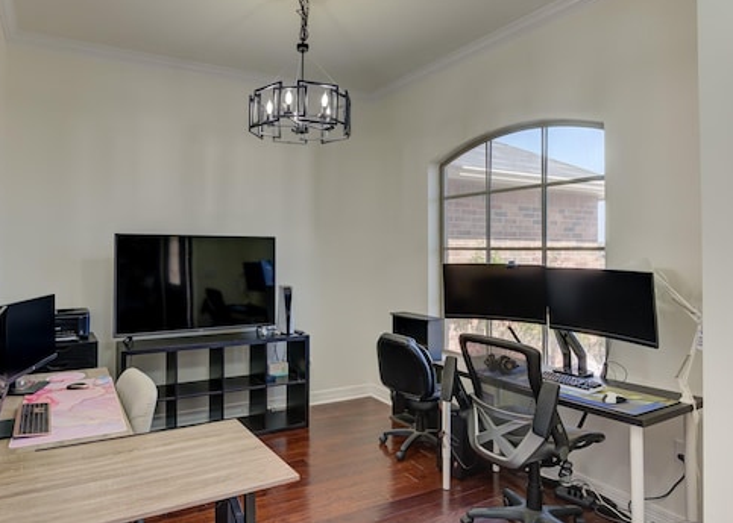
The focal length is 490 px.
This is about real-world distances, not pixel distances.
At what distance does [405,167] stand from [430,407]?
7.61 feet

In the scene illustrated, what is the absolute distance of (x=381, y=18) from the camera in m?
3.52

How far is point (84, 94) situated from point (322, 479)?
139 inches

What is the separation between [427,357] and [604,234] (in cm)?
142

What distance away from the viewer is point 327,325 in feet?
16.7

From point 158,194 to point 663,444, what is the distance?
404cm

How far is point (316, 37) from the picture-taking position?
3769mm

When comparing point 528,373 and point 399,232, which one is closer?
point 528,373

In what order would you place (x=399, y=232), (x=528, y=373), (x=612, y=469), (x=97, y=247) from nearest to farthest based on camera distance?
(x=528, y=373) < (x=612, y=469) < (x=97, y=247) < (x=399, y=232)

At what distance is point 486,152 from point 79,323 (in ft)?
11.3

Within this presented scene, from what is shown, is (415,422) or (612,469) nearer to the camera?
(612,469)

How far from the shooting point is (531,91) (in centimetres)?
359

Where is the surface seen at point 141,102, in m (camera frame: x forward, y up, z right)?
(4.12, 1.38, -1.95)

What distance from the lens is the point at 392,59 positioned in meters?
4.32

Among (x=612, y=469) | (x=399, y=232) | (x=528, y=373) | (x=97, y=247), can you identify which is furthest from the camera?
(x=399, y=232)

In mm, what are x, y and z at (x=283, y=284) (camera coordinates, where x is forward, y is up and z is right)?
(4845, -218, -829)

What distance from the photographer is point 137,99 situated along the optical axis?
161 inches

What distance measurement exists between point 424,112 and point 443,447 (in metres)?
2.92

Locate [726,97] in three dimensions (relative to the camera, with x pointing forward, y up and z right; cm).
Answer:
(187, 61, 132)

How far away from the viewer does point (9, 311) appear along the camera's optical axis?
2.17 m

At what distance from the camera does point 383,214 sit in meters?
5.22

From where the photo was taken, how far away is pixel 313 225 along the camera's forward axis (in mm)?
5008

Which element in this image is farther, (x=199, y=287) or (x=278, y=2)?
(x=199, y=287)
